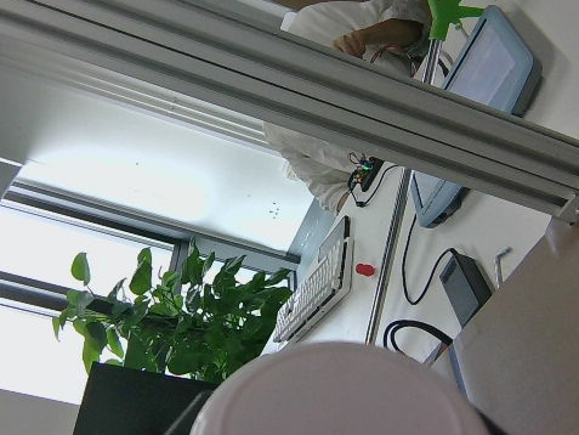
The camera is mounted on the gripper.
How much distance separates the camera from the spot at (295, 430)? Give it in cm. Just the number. 12
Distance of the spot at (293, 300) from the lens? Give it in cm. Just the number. 145
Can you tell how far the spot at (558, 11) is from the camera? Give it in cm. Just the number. 73
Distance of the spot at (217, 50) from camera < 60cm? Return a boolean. true
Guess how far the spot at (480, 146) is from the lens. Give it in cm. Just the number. 44
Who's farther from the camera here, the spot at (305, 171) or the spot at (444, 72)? spot at (305, 171)
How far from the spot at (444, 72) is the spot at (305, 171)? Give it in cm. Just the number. 80
